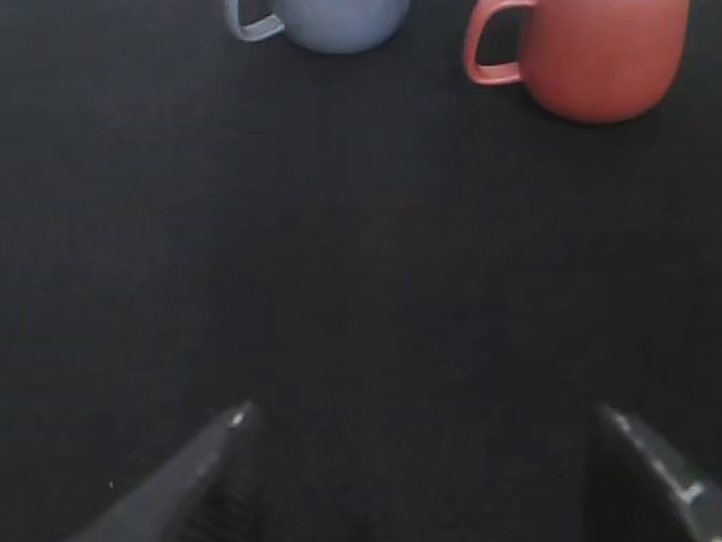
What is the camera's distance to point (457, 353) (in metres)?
0.340

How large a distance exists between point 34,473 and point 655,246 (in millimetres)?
286

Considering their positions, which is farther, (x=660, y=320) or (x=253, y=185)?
(x=253, y=185)

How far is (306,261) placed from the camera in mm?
380

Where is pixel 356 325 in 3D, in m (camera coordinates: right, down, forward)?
(-0.002, 0.024, 0.353)

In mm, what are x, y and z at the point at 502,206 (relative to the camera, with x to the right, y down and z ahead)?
(72, -33, 396)

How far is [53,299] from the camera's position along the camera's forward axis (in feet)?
1.231

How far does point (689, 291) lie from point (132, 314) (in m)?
0.253

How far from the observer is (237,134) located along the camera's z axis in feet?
1.467

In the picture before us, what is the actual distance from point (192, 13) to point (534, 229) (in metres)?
0.291

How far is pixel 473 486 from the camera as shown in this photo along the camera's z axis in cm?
30.0

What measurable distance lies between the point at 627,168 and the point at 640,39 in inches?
2.58

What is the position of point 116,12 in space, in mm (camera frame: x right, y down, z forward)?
(-164, -174, 541)

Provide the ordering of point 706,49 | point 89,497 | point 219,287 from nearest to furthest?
1. point 89,497
2. point 219,287
3. point 706,49

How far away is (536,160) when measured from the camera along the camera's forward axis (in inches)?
16.46

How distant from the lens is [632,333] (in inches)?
13.40

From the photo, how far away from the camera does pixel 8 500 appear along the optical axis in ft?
1.021

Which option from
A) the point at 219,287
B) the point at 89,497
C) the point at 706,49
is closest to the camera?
the point at 89,497

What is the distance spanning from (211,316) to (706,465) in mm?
216

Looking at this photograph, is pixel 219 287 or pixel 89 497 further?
pixel 219 287

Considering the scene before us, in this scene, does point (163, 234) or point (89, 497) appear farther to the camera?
point (163, 234)

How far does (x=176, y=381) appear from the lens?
34.0 cm

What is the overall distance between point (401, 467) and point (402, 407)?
2.6cm
